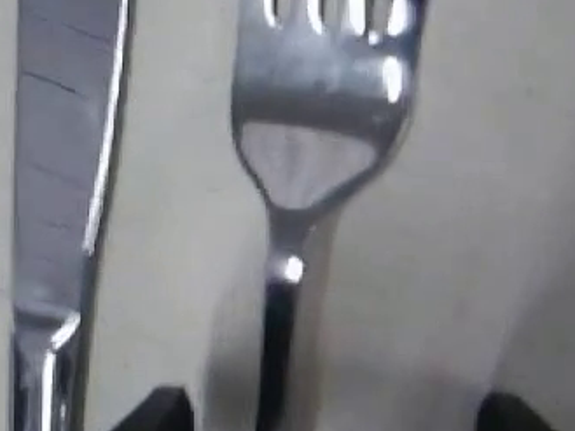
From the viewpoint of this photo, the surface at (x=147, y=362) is 13.7 cm away.
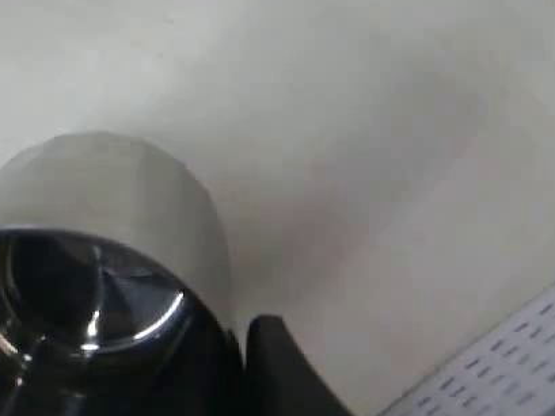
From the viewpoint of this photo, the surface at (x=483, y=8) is 20.0 cm away.
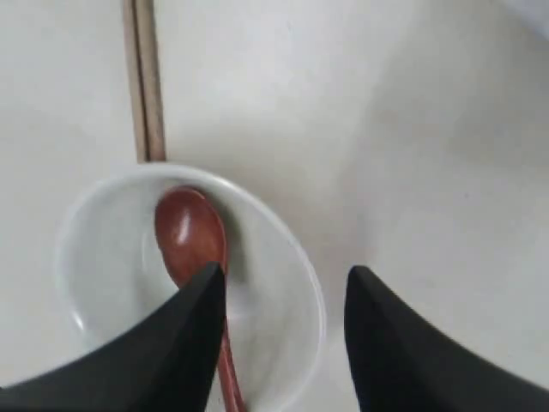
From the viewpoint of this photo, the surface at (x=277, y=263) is 22.4 cm away.
